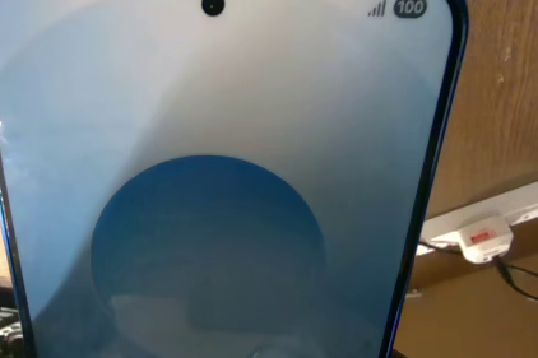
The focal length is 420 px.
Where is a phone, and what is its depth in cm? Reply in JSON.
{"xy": [214, 121], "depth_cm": 6.6}
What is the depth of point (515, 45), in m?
0.251
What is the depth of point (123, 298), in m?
0.078
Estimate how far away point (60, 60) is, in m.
0.063
